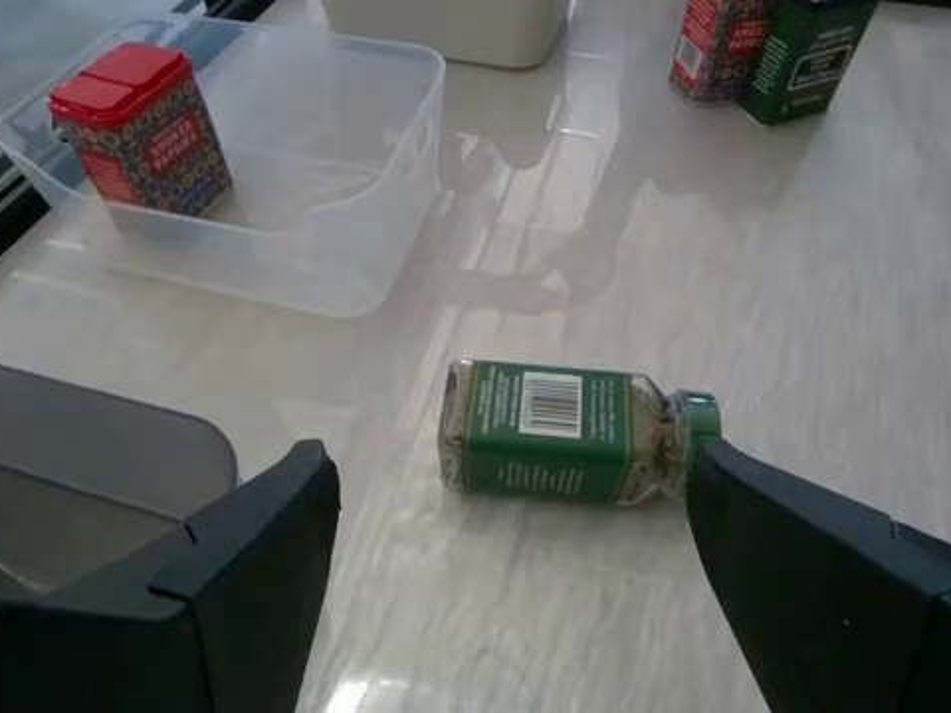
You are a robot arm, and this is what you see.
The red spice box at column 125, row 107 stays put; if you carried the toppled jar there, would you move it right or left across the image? Left.
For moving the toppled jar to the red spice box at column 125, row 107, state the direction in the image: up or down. Up.
